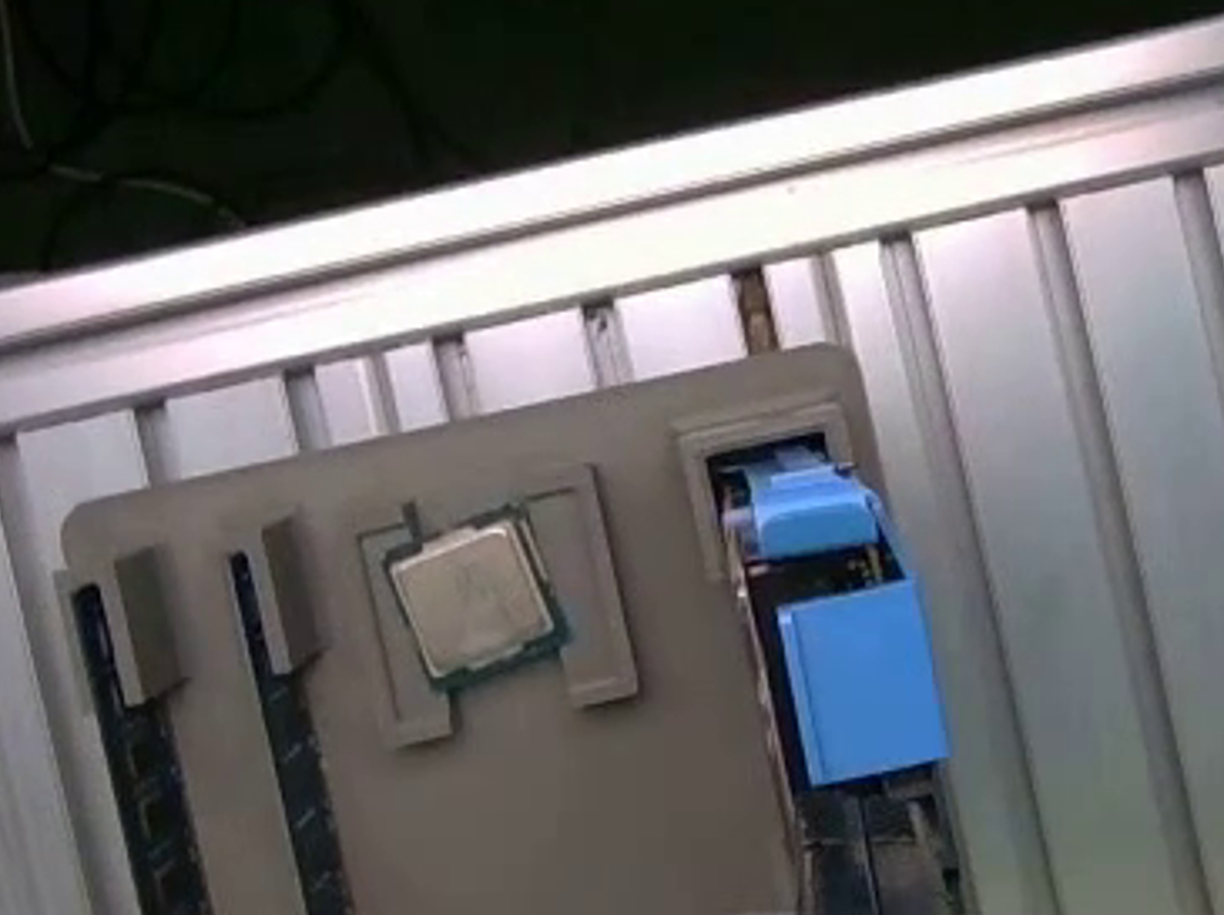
Input: Tell me how wide the processor chip is. I need it in millimeters. Roughly is fine. Digits only.
Output: 34
Input: Estimate how far from the lens the processor chip is. I need it in millimeters. Roughly is fine. Digits only.
Output: 325
